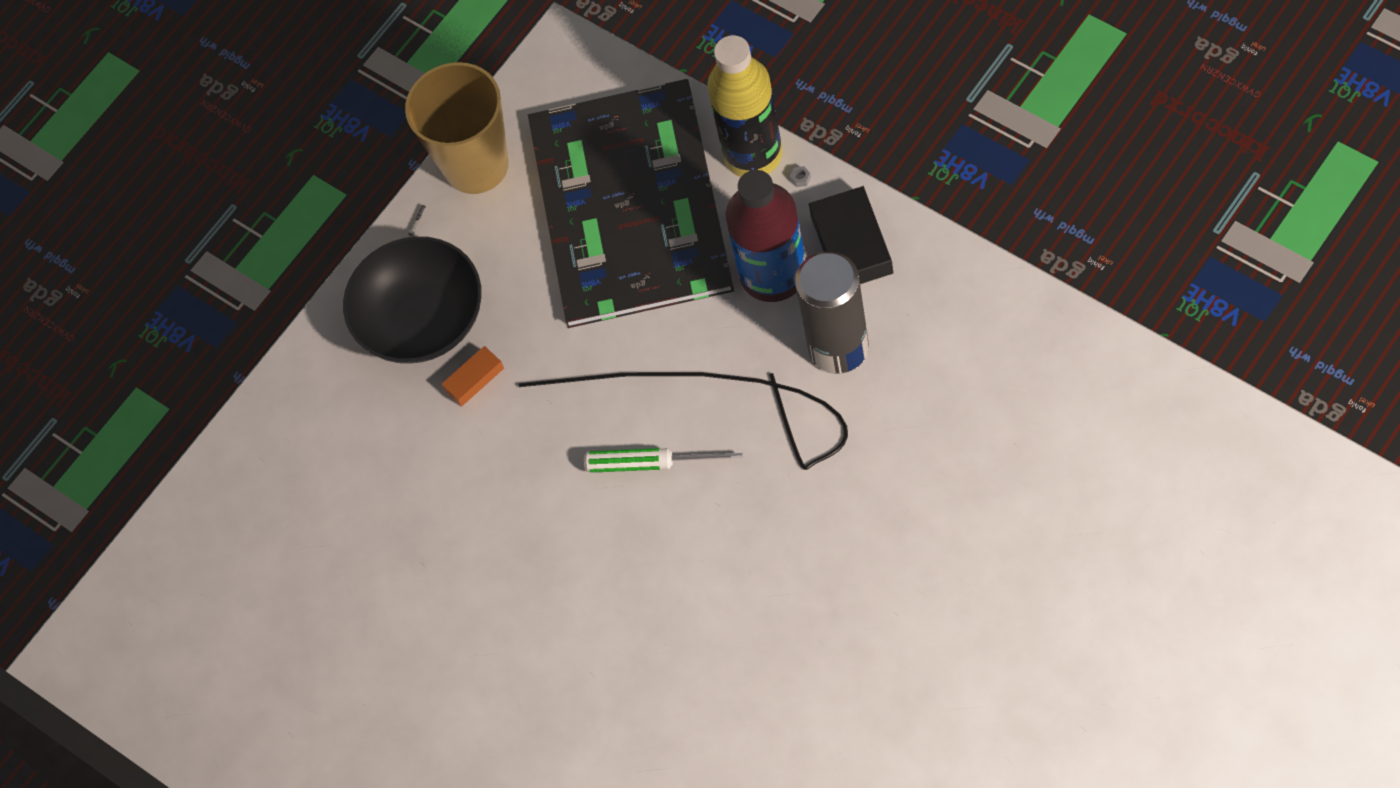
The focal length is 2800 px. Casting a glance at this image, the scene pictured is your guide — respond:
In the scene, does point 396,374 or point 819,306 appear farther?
point 396,374

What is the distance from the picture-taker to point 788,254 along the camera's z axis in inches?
94.81

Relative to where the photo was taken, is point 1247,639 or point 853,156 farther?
point 853,156

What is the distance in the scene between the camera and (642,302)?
8.117 ft

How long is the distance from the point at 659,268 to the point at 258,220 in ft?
3.065

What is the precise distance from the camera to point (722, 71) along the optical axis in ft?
7.877

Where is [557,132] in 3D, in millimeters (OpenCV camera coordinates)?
(-130, -239, 2561)

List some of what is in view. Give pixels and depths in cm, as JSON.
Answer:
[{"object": "cup", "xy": [457, 118], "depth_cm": 255.1}, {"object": "nut", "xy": [800, 181], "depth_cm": 251.2}]

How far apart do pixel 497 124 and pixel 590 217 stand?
0.399ft

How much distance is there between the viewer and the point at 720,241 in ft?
8.173

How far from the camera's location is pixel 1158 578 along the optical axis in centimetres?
231.7

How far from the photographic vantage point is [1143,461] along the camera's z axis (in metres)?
2.364

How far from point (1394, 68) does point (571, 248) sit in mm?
1158

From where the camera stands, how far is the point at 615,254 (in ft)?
8.197

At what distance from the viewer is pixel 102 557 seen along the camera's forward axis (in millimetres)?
2443

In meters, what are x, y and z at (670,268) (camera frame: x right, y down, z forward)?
(-0.026, -0.111, 2.486)

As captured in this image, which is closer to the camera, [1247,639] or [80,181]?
[1247,639]

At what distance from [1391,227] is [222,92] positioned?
137.8 cm
